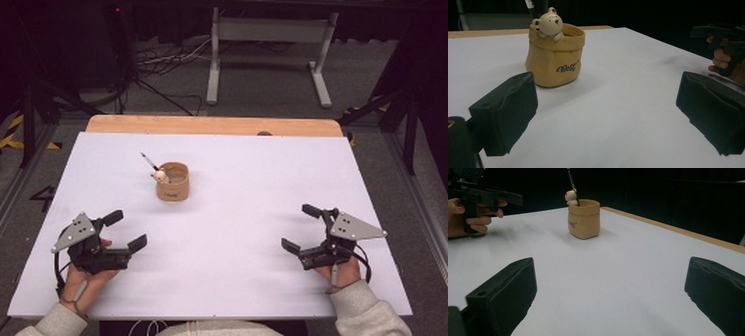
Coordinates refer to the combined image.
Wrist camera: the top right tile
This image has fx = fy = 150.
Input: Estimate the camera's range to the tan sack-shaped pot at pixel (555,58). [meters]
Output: Approximately 0.201 meters
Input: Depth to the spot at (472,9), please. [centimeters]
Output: Approximately 147.1 centimeters
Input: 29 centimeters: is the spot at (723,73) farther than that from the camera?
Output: Yes
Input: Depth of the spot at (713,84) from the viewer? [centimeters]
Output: Approximately 7.2 centimeters
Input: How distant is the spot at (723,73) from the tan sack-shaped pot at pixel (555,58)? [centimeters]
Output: Approximately 39.7 centimeters
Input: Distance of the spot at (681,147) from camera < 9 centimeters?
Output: No
